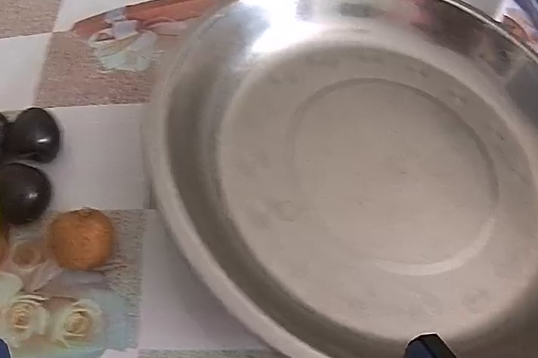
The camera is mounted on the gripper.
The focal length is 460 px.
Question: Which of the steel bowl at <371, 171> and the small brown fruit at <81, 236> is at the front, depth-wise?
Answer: the small brown fruit

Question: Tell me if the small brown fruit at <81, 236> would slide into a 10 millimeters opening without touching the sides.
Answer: no

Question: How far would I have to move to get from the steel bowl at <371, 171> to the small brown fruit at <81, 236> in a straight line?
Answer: approx. 0.134 meters

